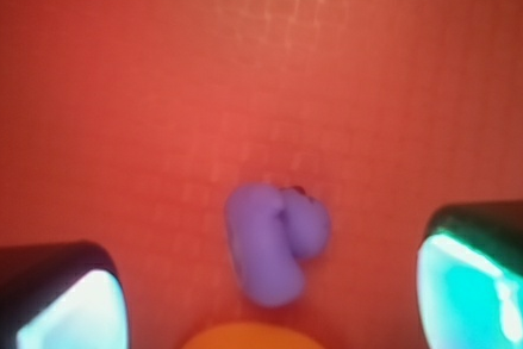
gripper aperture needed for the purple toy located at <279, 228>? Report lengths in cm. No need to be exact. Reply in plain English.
Width-wise, the purple toy located at <279, 228> comes in at 3cm.

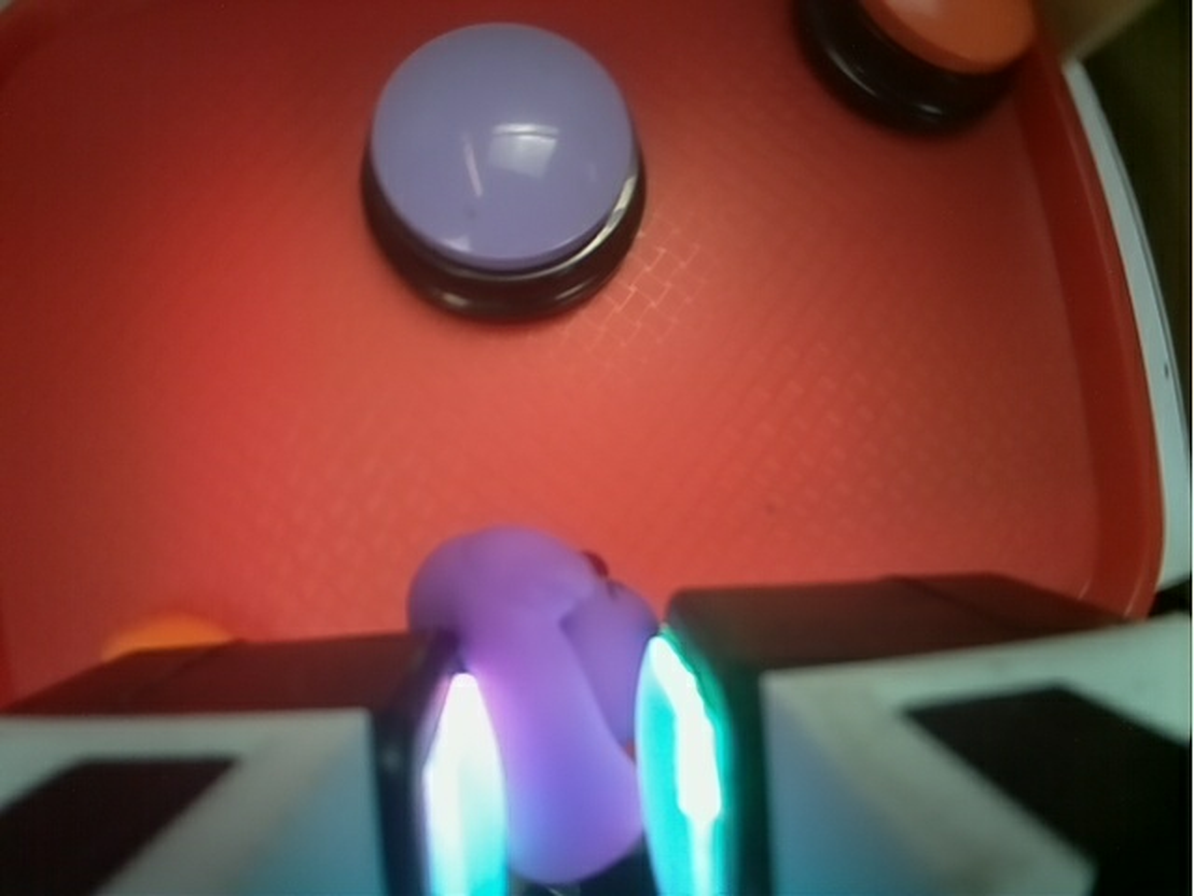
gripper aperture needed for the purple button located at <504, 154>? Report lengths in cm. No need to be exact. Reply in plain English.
Width-wise, the purple button located at <504, 154> comes in at 7cm.

